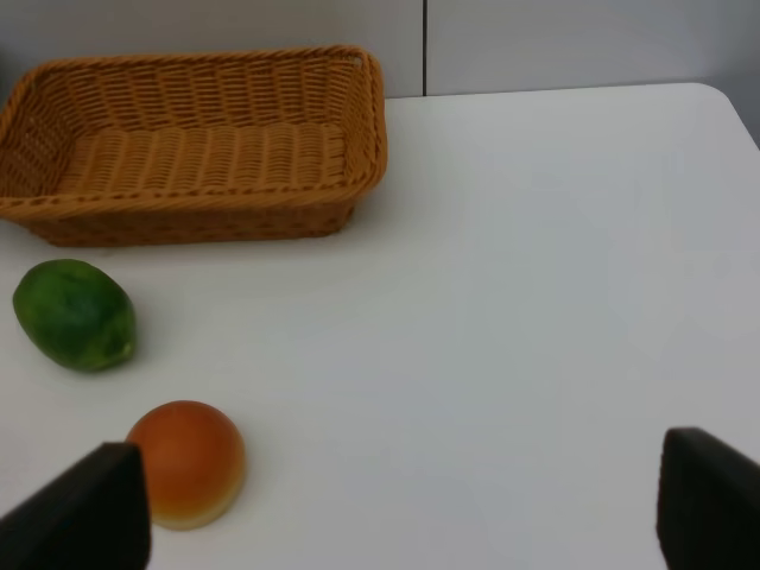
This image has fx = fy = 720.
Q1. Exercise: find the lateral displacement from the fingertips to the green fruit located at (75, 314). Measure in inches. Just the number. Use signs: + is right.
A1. -7.0

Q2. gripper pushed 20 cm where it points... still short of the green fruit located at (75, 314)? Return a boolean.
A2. true

